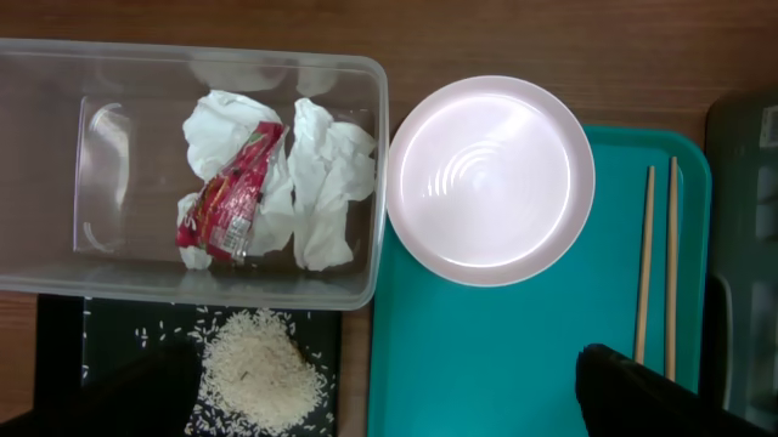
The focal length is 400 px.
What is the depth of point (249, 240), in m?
0.36
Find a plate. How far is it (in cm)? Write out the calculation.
Location: (489, 180)
Endpoints: (491, 77), (491, 285)
Apparent size = 285 - 77 = 208 px
Real size ≈ 18.8 cm
Depth = focal length × real size / apparent size = 400 × 18.8 / 208 = 36.2 cm
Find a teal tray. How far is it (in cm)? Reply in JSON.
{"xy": [488, 352], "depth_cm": 38.0}
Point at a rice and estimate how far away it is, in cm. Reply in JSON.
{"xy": [260, 382], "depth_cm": 37.6}
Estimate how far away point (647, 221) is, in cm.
37.5
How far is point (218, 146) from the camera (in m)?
0.36
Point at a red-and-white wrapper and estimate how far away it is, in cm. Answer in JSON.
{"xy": [225, 199], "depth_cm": 33.9}
